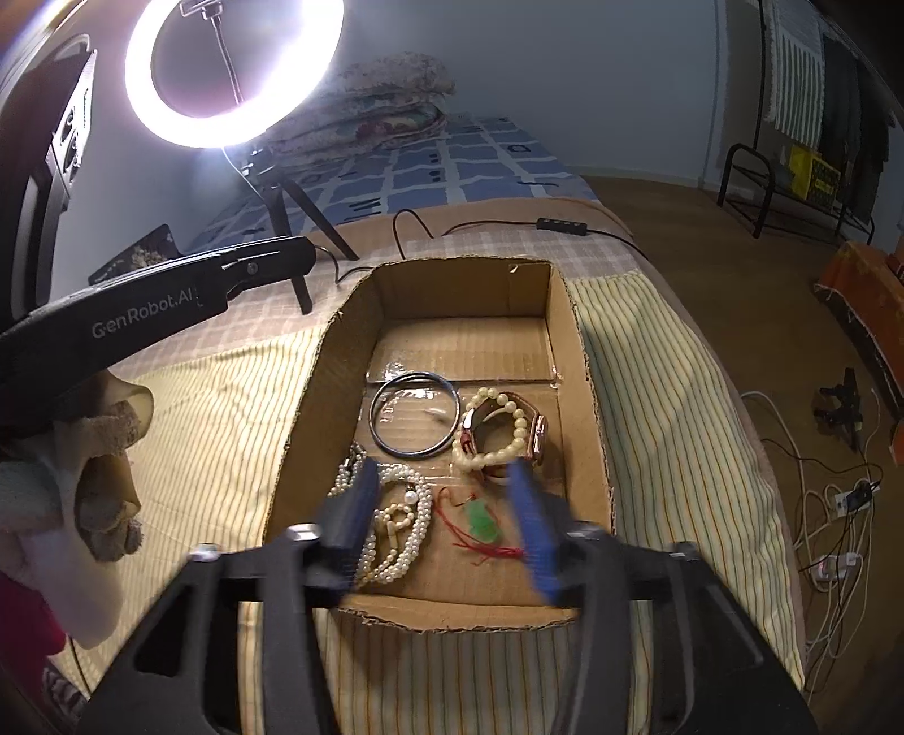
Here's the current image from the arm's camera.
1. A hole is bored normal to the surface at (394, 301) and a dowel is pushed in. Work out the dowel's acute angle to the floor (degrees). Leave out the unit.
7
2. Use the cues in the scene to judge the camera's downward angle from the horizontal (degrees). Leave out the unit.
49
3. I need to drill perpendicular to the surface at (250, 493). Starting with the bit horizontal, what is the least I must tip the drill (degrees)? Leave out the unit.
90
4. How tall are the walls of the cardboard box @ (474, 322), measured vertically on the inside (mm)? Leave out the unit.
55
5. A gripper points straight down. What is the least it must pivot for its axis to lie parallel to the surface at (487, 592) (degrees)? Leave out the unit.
87
